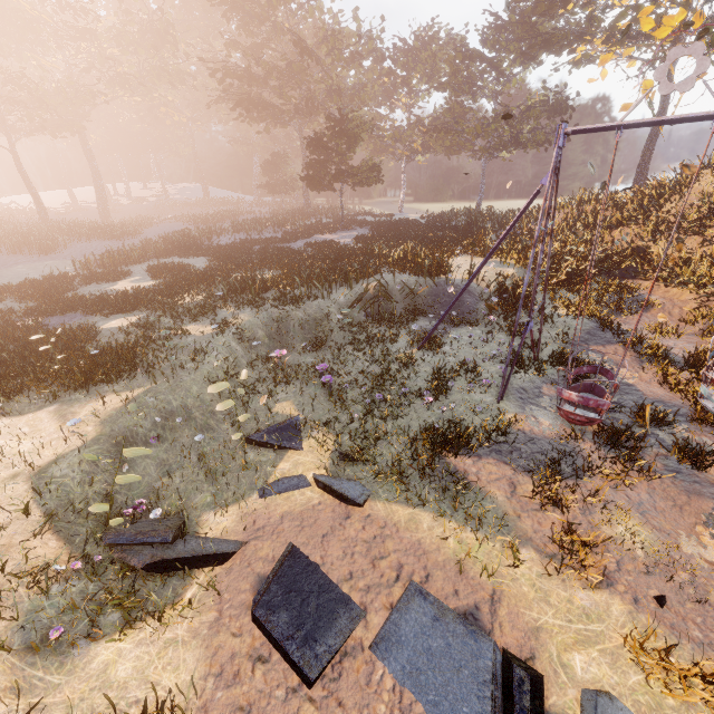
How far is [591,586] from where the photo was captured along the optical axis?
512cm

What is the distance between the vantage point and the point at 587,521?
6.16m

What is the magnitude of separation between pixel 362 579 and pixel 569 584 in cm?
307

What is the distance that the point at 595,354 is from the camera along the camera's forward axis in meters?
11.5

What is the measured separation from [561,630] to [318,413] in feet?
20.9

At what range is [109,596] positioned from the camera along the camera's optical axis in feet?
18.1

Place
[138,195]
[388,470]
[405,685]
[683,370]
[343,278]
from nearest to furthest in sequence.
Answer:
[405,685] → [388,470] → [683,370] → [343,278] → [138,195]

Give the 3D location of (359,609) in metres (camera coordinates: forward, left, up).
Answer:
(5.13, -0.04, -3.63)

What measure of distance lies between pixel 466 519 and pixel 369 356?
664 centimetres

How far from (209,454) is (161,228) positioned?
1787 inches

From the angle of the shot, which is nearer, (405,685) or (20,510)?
(405,685)

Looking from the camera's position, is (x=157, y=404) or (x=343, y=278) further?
(x=343, y=278)

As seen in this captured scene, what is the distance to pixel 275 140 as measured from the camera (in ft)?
186

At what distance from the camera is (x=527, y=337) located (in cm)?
1226

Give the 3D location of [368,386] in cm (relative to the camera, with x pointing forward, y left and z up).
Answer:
(988, -32, -82)

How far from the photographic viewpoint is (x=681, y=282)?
47.0 ft

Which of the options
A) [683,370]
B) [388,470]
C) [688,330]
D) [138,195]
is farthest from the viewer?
[138,195]

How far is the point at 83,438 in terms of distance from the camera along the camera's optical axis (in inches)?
293

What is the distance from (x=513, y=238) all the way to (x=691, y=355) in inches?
540

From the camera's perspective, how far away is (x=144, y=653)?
4820 mm

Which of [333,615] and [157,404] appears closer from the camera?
[333,615]

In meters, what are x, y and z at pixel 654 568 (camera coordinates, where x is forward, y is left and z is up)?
(5.48, -4.57, -3.25)

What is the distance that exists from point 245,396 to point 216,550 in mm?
5131
